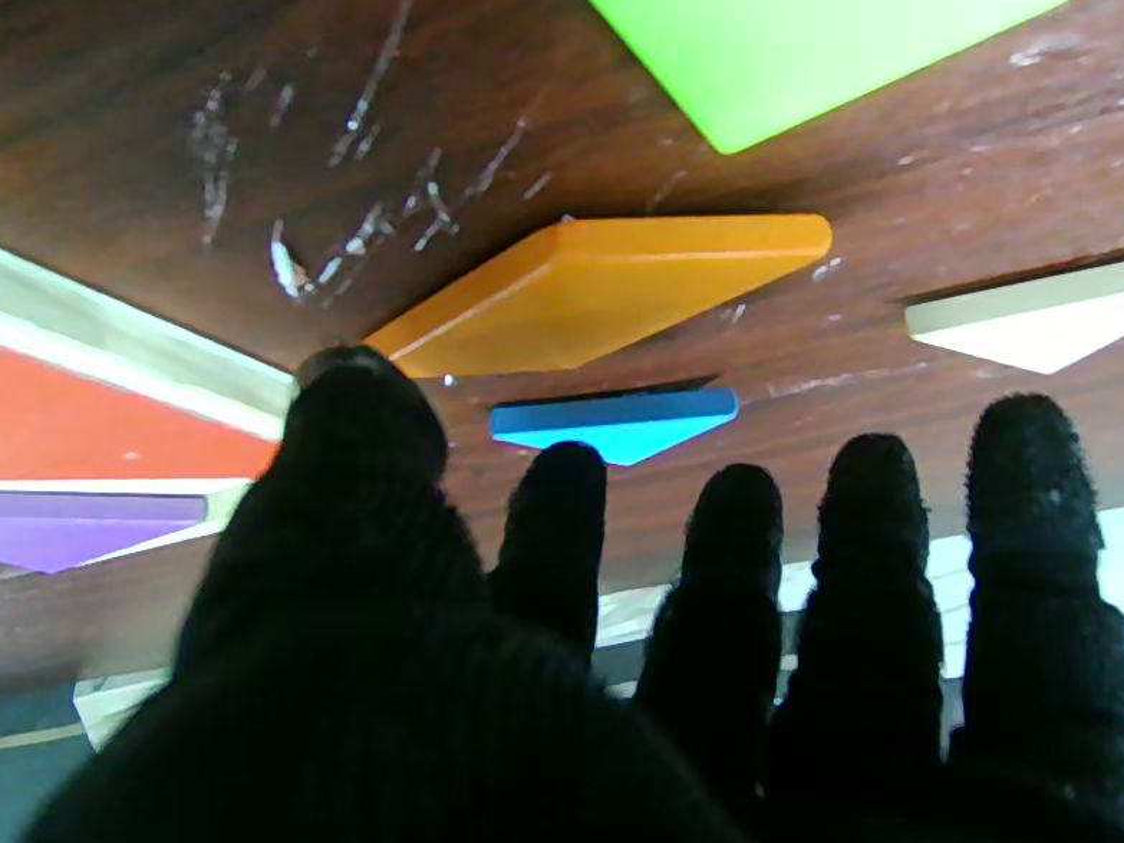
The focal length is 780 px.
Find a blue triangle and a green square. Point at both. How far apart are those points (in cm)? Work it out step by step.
Blue triangle: pixel (640, 424), depth ≈ 21.2 cm
Green square: pixel (781, 7), depth ≈ 9.3 cm
Gap in the image plane ≈ 5.4 cm
Depth gap = 21.2 - 9.3 = 11.9 cm
Total distance = √(gap in the image plane² + depth gap²) = √(5.4² + 11.9²) = 13.1 cm
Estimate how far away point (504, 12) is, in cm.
10.1
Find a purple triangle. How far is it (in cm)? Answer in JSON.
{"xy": [124, 520], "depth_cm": 23.3}
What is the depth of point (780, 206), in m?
0.146
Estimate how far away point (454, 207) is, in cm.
13.5
